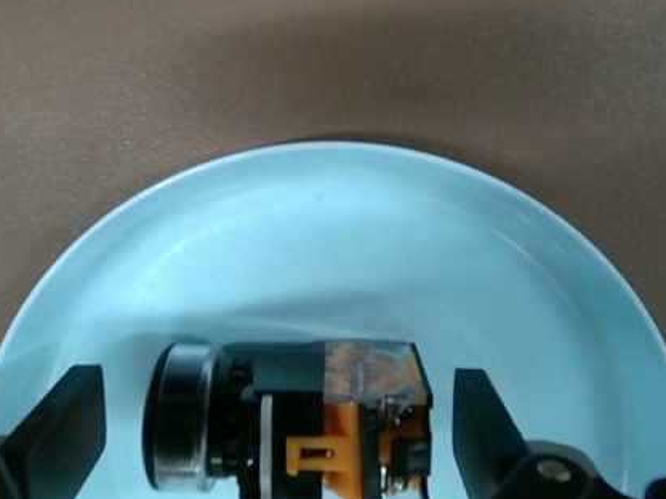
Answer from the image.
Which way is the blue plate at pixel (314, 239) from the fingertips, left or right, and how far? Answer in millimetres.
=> 10 millimeters to the right.
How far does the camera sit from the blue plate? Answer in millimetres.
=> Somewhere near 164 millimeters.
